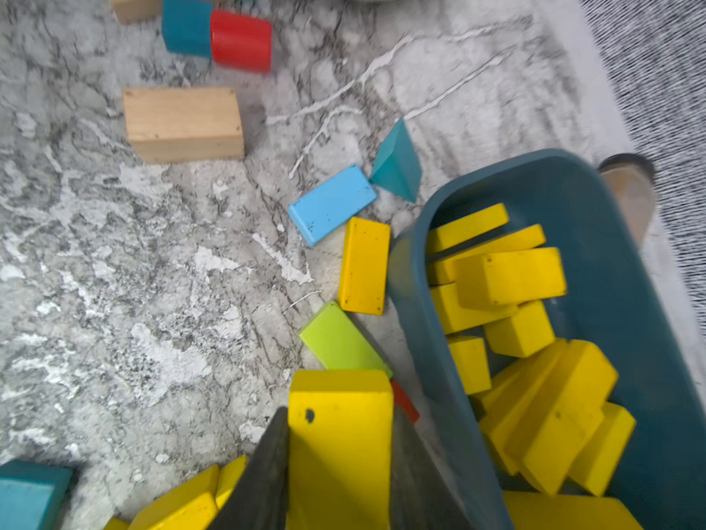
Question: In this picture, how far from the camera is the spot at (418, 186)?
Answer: The depth is 24.0 centimeters.

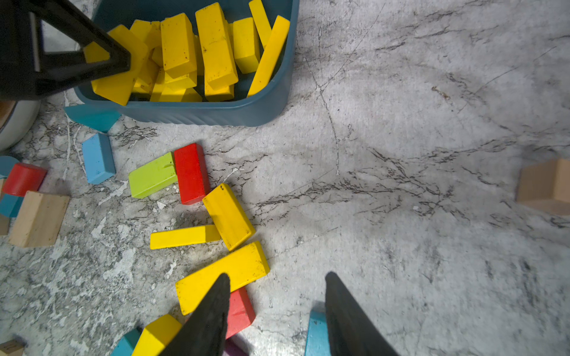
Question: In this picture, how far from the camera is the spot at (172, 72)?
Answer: The depth is 20.5 centimeters.

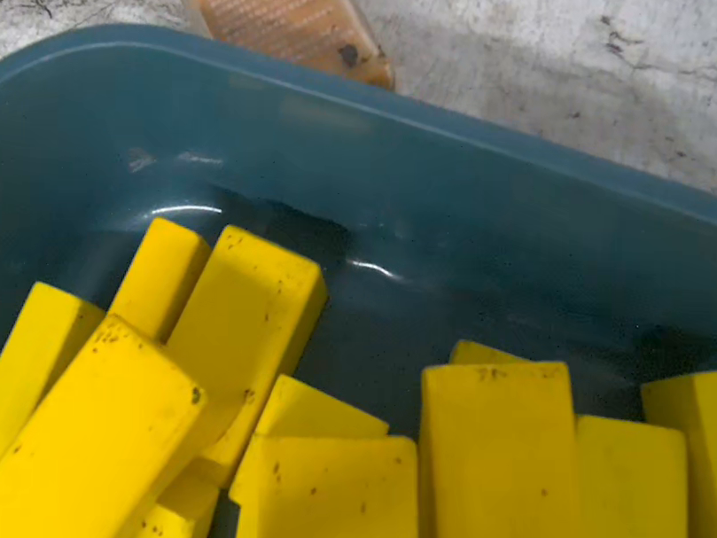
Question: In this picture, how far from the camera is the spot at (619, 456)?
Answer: The depth is 14.1 centimeters.

